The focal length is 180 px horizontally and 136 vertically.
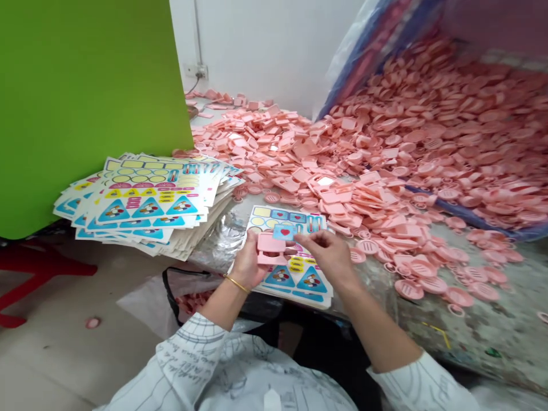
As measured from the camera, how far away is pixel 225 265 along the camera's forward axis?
15.22 inches

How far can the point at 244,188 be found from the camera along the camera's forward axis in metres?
0.561

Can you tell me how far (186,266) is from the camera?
1.846ft

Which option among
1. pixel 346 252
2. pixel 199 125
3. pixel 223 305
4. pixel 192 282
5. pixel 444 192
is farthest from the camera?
pixel 199 125

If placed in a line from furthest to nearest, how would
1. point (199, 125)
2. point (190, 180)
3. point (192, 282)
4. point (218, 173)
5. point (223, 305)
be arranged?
point (199, 125) → point (192, 282) → point (218, 173) → point (190, 180) → point (223, 305)

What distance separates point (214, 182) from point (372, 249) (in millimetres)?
448

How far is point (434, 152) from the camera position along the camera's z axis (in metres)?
0.735

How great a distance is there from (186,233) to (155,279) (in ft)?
0.917

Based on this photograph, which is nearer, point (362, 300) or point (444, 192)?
point (362, 300)

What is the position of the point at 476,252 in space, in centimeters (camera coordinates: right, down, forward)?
(56.7, 17.7, 59.1)

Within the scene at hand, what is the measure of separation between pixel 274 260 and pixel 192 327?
178 millimetres

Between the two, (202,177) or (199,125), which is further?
(199,125)

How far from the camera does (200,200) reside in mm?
376

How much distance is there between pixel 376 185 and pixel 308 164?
0.820 feet

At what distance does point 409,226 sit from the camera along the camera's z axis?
53.1 centimetres

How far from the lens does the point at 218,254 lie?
1.311ft

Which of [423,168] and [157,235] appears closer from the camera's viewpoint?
[157,235]

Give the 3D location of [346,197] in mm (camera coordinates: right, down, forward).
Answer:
(215, -33, 584)

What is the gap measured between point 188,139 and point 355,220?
65.3 cm

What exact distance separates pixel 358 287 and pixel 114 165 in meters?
0.614

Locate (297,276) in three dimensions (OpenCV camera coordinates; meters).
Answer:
(0.048, 0.200, 0.391)

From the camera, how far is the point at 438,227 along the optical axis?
2.096 ft

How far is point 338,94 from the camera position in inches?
29.78
